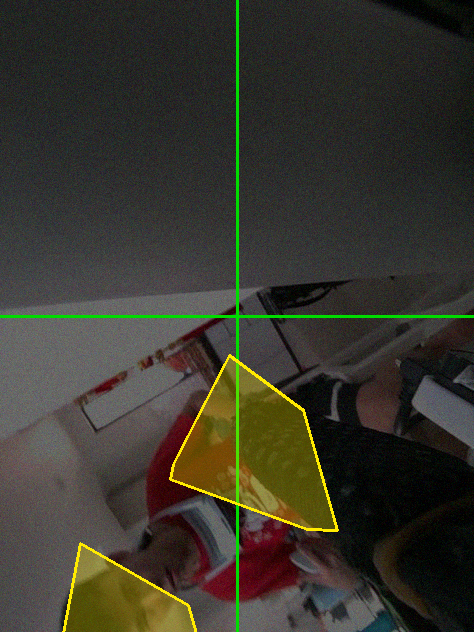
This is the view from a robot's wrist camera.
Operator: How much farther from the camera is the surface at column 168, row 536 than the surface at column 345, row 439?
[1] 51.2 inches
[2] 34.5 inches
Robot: [2]
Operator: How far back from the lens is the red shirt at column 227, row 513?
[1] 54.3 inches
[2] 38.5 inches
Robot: [2]
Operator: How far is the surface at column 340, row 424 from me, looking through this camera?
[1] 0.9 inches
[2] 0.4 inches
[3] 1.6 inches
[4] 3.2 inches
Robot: [4]
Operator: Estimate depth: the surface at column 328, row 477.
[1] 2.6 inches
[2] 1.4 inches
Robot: [1]
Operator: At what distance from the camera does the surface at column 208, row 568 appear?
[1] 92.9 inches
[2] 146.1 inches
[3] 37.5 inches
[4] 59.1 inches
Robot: [3]
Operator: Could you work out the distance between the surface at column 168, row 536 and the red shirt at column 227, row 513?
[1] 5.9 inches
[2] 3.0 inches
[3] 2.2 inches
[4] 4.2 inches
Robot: [1]
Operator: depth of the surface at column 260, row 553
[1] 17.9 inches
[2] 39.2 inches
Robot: [2]
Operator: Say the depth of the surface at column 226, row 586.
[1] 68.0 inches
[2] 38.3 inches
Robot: [2]
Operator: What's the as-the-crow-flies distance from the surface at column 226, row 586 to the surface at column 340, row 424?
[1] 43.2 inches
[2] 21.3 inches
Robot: [1]
